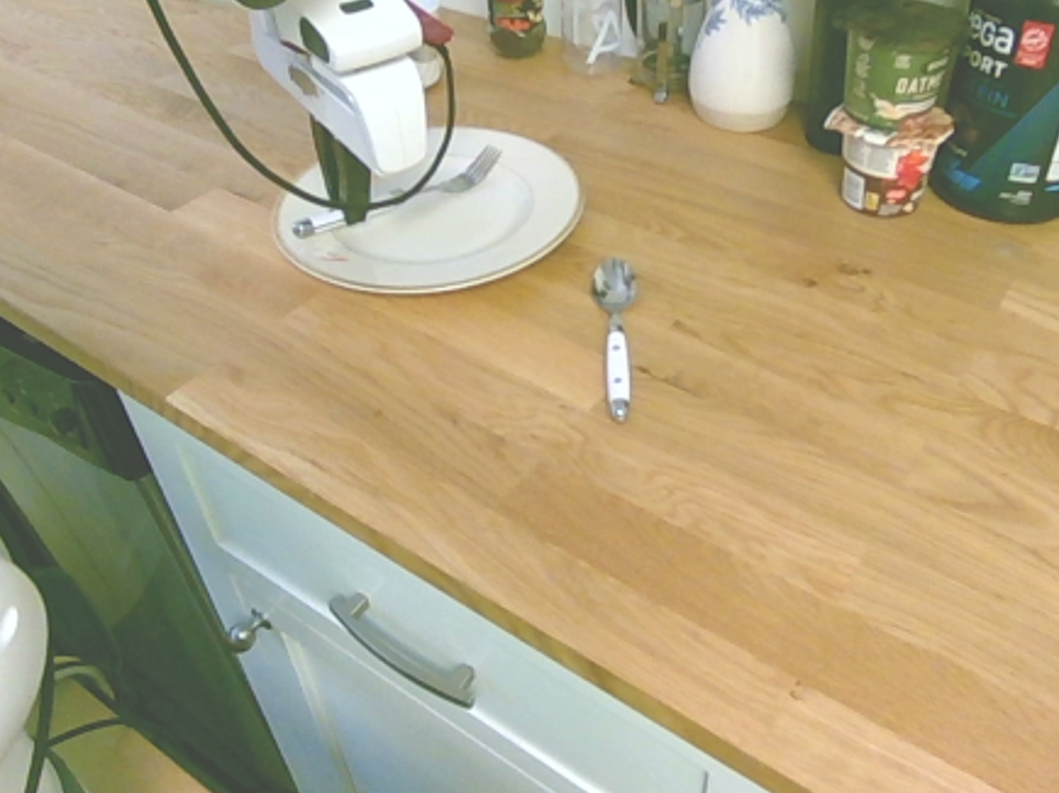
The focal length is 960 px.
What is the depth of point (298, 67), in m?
0.69
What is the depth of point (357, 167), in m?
0.73
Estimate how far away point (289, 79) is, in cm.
71.0
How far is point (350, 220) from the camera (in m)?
0.77
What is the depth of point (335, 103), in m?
0.66
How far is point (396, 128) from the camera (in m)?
0.63
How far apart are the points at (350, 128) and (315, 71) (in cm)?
5.2
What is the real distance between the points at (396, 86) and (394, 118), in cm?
2.0
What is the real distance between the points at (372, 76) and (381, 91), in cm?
1.1
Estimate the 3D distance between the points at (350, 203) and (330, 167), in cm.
3.2
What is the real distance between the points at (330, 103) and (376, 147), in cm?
6.5
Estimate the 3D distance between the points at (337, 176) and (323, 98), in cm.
7.9
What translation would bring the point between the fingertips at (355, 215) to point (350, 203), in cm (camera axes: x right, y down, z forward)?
0.3, -0.7, -2.6
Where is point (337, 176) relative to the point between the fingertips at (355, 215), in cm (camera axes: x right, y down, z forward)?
-0.2, -2.6, -4.2
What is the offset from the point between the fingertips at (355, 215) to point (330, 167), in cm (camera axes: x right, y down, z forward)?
-0.9, -3.4, -3.8
